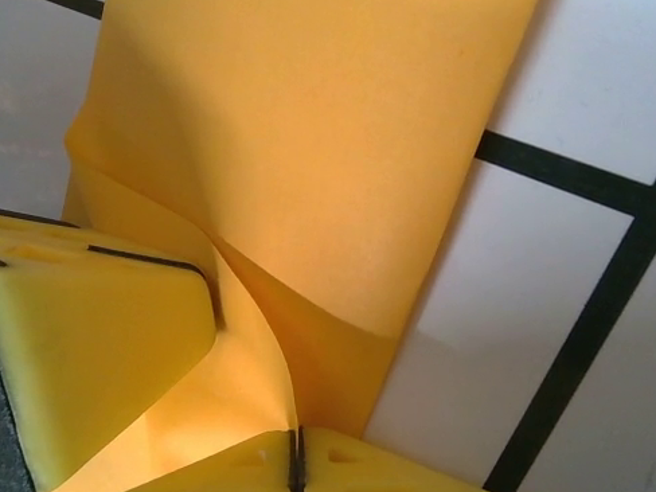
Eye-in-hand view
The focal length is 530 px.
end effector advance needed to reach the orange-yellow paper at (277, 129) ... 0.022 metres.
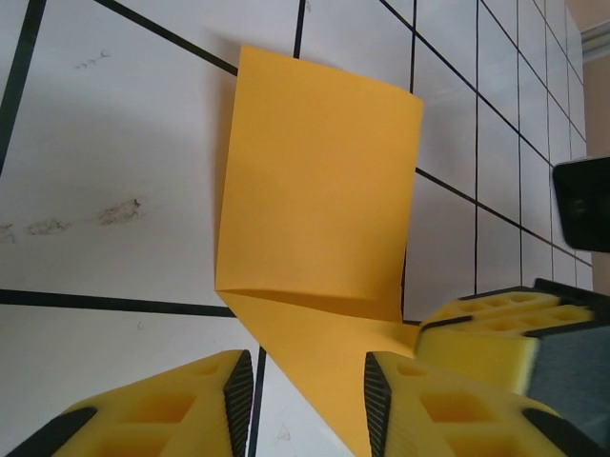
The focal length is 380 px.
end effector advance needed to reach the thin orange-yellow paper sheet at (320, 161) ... 0.101 metres.
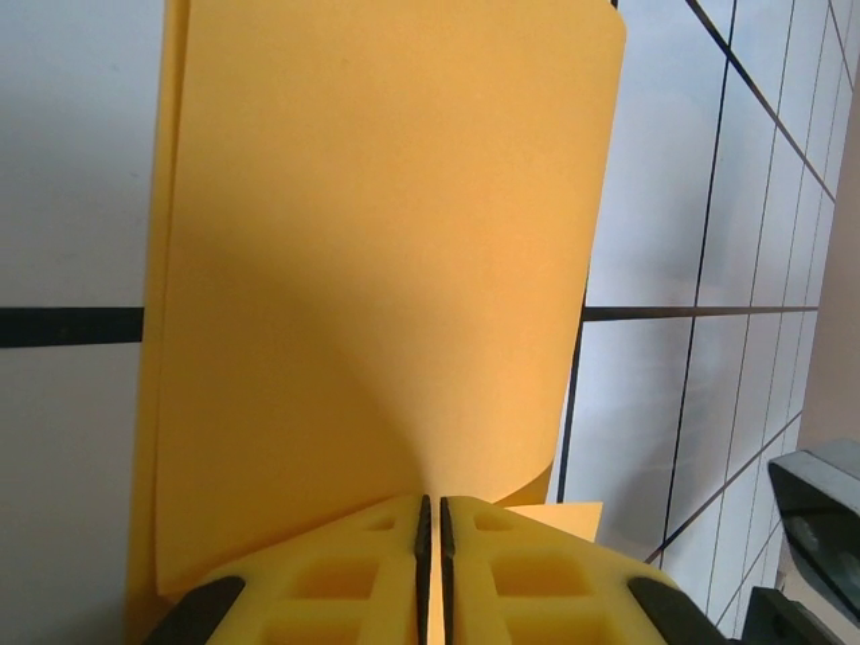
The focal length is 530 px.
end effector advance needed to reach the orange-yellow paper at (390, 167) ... 0.018 metres.
